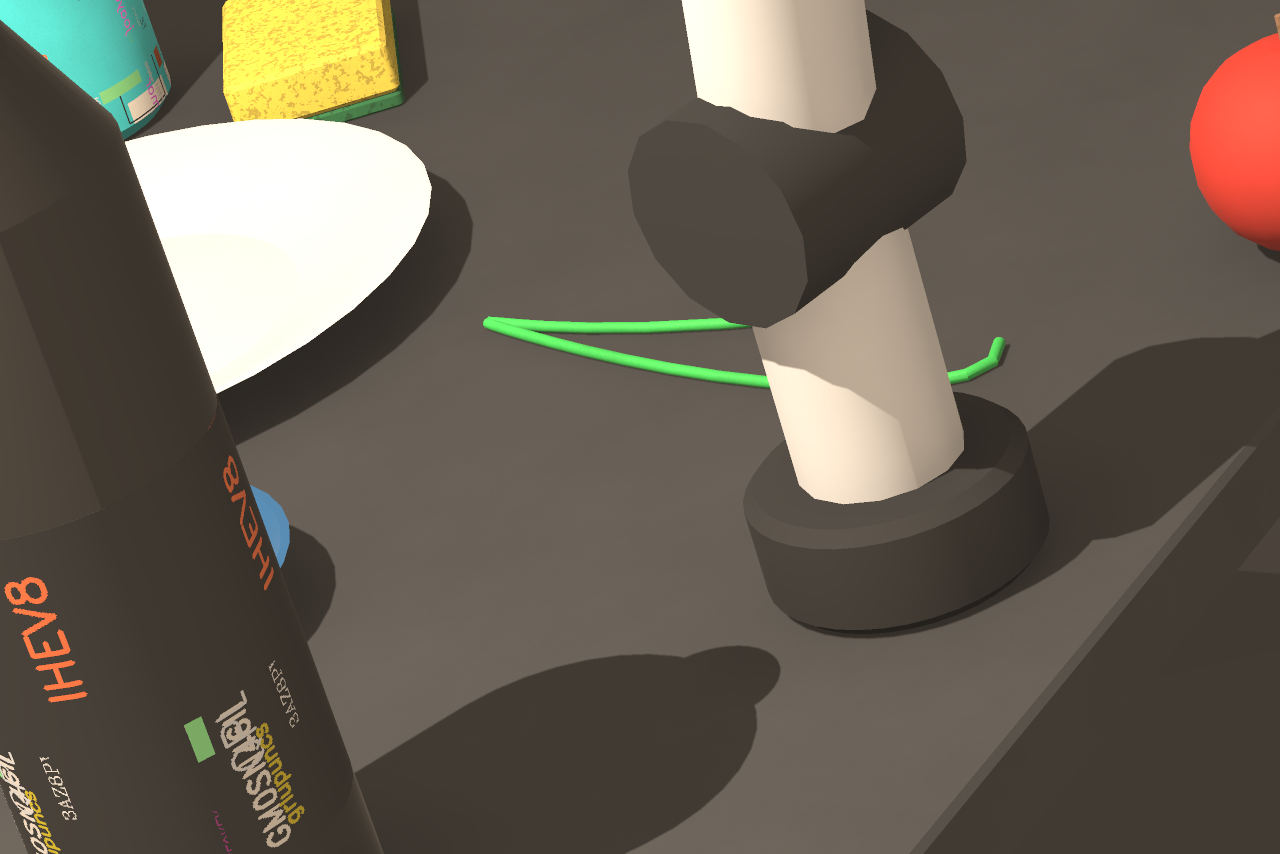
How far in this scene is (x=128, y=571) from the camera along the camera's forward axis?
1.05 m

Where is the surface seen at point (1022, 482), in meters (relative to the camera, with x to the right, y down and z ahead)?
(0.108, 0.016, 1.193)

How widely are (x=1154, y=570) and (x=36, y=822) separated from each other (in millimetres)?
321

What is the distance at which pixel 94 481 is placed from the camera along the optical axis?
103.6 cm

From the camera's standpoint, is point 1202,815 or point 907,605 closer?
point 907,605

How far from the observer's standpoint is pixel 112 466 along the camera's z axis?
3.402 ft

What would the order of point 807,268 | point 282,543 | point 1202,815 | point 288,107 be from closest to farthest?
point 807,268, point 282,543, point 288,107, point 1202,815

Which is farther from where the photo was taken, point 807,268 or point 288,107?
point 288,107

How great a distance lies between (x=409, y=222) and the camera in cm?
149.0

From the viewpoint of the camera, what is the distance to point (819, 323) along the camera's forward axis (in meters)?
1.16

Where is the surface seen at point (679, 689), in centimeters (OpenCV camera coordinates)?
(1.1, 7.4, 119.8)

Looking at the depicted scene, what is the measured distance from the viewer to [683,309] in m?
1.42

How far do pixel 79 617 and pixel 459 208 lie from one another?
517 millimetres

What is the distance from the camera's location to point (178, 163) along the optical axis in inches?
63.50

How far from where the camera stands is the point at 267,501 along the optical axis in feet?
4.34

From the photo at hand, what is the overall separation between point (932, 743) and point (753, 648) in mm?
87

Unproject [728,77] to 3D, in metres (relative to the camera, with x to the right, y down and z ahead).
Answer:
(0.024, -0.093, 1.131)

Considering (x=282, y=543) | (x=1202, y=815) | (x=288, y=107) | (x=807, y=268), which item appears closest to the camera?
(x=807, y=268)

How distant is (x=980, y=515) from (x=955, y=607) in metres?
0.03

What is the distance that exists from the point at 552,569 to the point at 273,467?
15.2cm

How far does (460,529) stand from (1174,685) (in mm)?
1262

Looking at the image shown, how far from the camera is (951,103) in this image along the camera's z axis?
1.16 m
